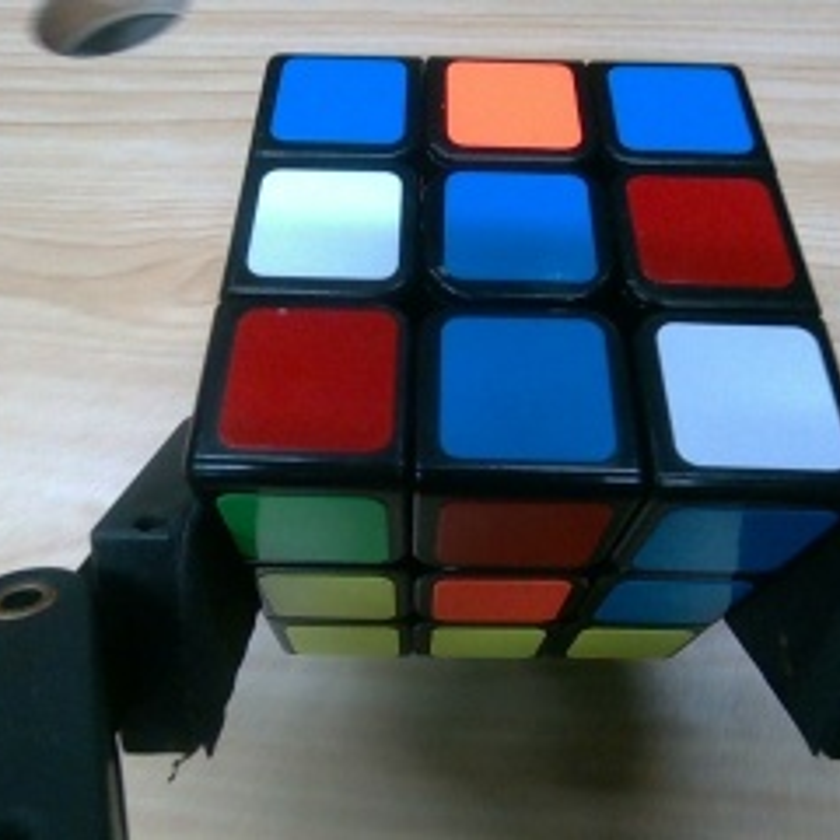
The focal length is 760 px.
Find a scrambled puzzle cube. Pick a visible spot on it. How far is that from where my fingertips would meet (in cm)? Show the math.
Where the fingertips would meet: pixel (468, 463), depth ≈ 11.2 cm
Scrambled puzzle cube: pixel (526, 449), depth ≈ 6.1 cm
Forward = object depth − fingertip depth = 6.1 − 11.2 = -5.1 cm
Right of the fingertips ≈ 0.1 cm
Down from the fingertips ≈ -0.4 cm
Total distance = √(forward² + right² + down²) = √((-5.1)² + 0.1² + (-0.4)²) = 5.1 cm
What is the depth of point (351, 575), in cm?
7.5
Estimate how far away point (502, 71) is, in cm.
8.1
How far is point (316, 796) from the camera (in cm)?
11.5
